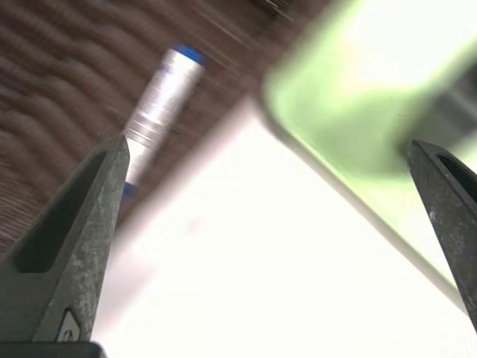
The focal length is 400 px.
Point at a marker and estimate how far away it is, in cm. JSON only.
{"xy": [163, 99], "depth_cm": 29.5}
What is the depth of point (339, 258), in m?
0.269
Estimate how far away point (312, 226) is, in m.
0.276
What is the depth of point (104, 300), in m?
0.290
